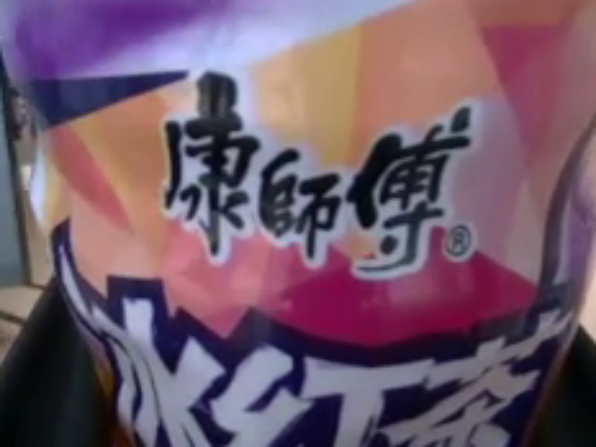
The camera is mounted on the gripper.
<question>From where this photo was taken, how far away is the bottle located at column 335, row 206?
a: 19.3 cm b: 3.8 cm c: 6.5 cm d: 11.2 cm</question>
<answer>c: 6.5 cm</answer>
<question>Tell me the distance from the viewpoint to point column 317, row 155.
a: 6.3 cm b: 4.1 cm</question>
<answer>a: 6.3 cm</answer>
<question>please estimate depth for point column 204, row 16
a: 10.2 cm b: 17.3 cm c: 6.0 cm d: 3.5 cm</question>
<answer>c: 6.0 cm</answer>
